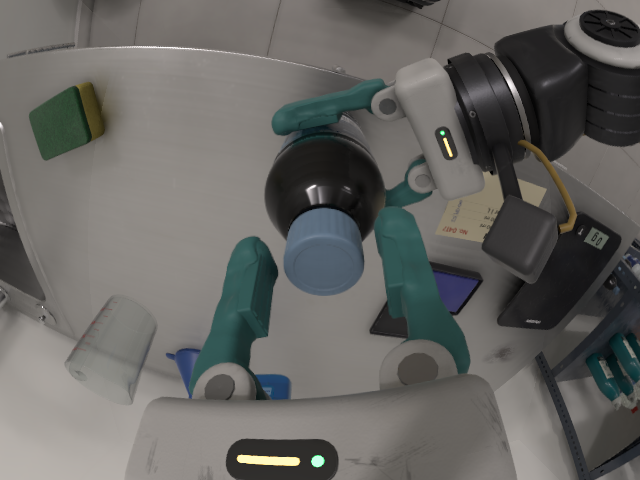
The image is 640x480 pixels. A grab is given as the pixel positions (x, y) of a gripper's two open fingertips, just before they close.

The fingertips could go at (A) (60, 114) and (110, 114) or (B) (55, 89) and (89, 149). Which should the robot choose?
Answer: B

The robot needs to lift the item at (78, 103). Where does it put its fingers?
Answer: [[60, 85], [80, 154]]

